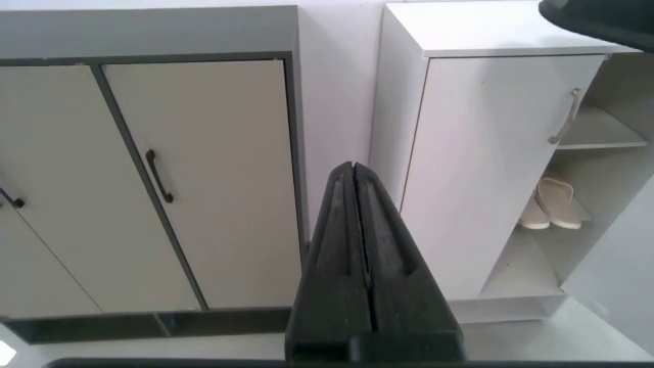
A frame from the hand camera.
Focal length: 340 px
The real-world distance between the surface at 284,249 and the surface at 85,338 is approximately sixty-three centimetres.
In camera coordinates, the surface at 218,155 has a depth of forty-eight centimetres.
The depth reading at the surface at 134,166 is forty-nine centimetres.
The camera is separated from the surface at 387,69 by fifty-eight centimetres.
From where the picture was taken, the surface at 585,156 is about seventy-three centimetres away.
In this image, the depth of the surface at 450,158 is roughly fifty-one centimetres.
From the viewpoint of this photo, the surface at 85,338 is eighty-five centimetres away.
